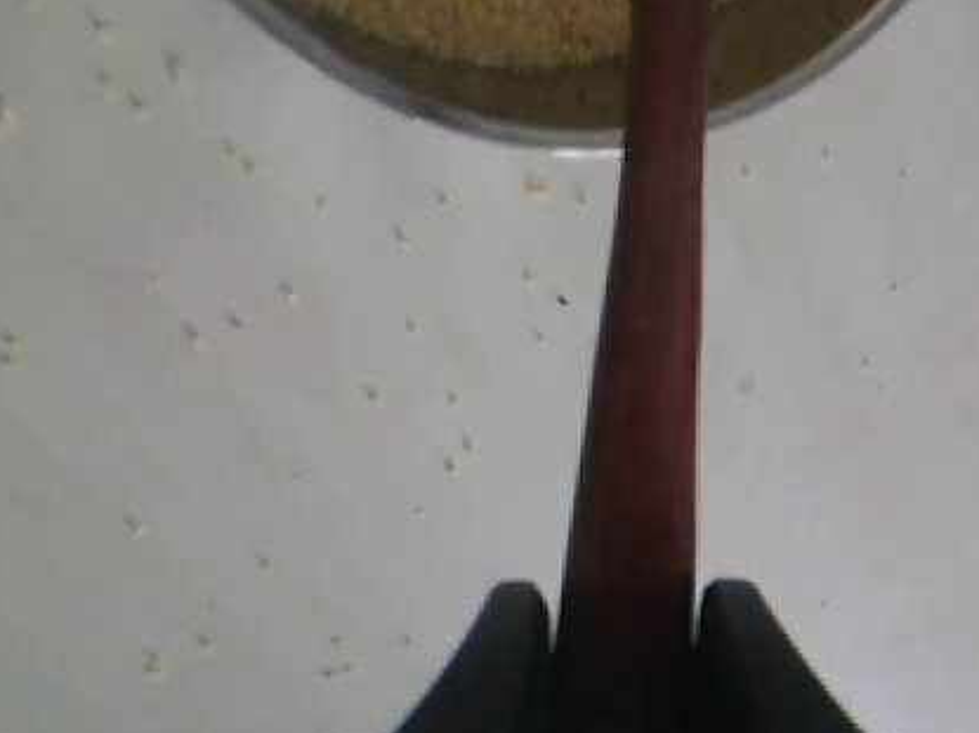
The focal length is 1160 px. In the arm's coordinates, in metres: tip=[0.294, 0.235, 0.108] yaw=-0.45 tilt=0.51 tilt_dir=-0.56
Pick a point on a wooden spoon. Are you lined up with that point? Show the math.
Wooden spoon: at (628, 571)
Going straight down, the gripper lands at: (312, 306)
Error right in the picture ≈ -0.004 m
Error up in the picture ≈ 0.017 m, after correcting for the viewing angle (in raw pixels, the point is below the landing spot)
Picture right, in the arm's axes = (cos(yaw), sin(yaw)) = (cos(-0.45), sin(-0.45)) = (0.900, -0.435)
Picture up, in the arm's axes = (-sin(yaw), cos(yaw)) = (0.435, 0.900)
Move = error right × picture right + error up × picture up = -0.004 × (0.900, -0.435) + 0.017 × (0.435, 0.900) = (0.004, 0.017) m
New position = tip + move = (0.294, 0.235) + (0.004, 0.017) = (0.298, 0.252) m
Distance to move = √(0.004² + 0.017²) = 0.017 m
Lined up (within 0.02 m)? 0.017 < 0.02, so yes
